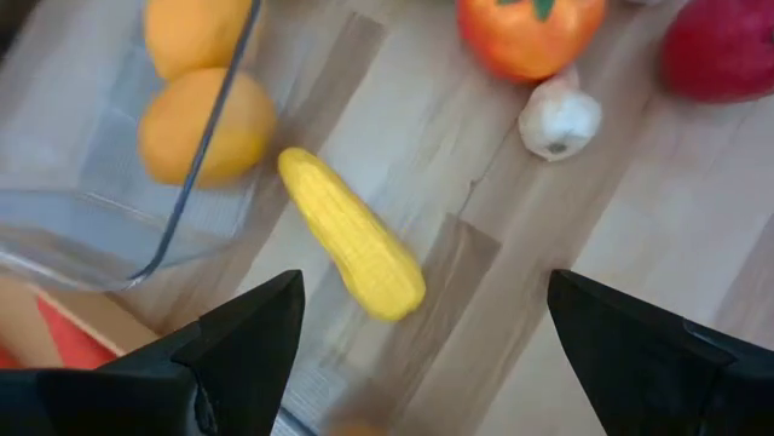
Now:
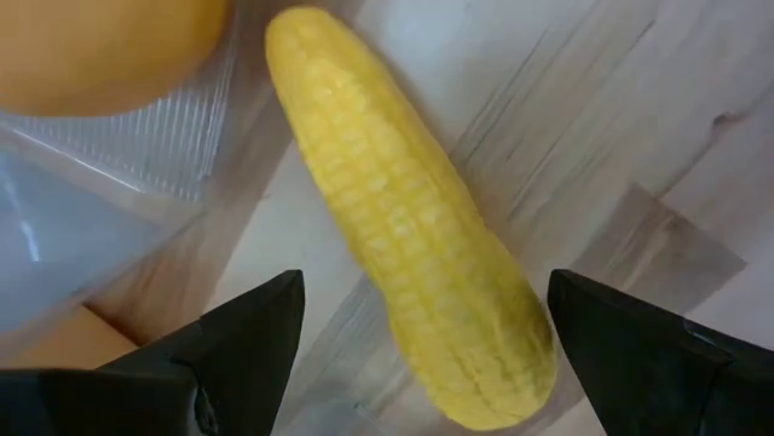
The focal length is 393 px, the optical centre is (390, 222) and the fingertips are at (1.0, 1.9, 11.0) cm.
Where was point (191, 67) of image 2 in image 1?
[240, 171]
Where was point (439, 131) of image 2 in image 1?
[360, 195]
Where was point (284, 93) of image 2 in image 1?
[287, 179]
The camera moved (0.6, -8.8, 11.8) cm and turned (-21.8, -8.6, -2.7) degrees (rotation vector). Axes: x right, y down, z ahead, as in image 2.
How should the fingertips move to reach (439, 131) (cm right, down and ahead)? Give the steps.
Match in image 1: (360, 195)
Lens distortion: small
Corrected for the turn = (360, 195) rotated by (21.8, 8.6, 2.7) degrees = (425, 32)
Disparity in y = 32 - 131 = -99 px
Pixels from centre = 32 - 222 = -190 px
Depth = (focal length * move down - pixels from centre * move ahead) / disparity = (393 * (-8.8) - (-190) * 11.8) / (-99) = (-3458.4 - (-2242)) / (-99) = -1216.4 / (-99) = 12.3 cm
Right of the camera = (x - centre x) * depth / focal length = (439 - 390) * 12.3 / 393 = 1.5 cm
Down from the camera = (y - centre y) * depth / focal length = (131 - 222) * 12.3 / 393 = -2.8 cm
From the fingertips = (right, down, depth) - fingertips = (1.5, -2.8, 12.3) - (1.0, 1.9, 11.0) = (0.5, -4.7, 1.3) cm
Between the fingers? no
